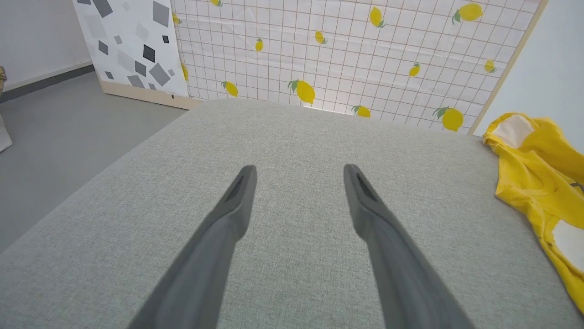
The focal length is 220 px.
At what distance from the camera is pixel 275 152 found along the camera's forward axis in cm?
31.2

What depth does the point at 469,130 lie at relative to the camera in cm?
86.6

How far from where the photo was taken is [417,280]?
0.061 meters

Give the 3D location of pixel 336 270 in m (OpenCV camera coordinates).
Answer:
(0.040, 0.097, 0.188)

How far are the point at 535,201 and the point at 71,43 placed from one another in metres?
2.069

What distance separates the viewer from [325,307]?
166mm

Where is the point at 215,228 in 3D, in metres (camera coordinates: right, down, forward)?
(-0.025, 0.025, 0.075)

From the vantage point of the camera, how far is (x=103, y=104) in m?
1.168

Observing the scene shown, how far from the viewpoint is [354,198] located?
96 mm

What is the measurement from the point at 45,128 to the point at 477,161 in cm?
153.5

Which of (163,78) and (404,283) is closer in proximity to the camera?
(404,283)

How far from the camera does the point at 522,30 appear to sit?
0.655 meters

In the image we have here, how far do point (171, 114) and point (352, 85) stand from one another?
34.69 inches

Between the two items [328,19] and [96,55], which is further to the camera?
[96,55]

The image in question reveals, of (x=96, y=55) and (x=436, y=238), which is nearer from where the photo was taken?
(x=436, y=238)

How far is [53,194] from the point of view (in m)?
0.702

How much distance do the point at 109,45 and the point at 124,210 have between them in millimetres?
1213
